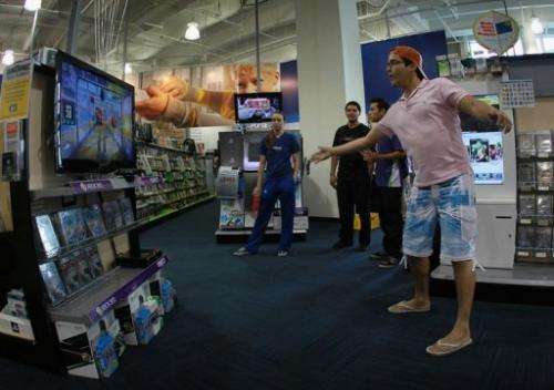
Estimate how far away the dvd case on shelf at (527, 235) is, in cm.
315.6
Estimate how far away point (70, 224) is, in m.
2.30
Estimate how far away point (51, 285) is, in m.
2.12
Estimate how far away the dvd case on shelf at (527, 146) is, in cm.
311.3
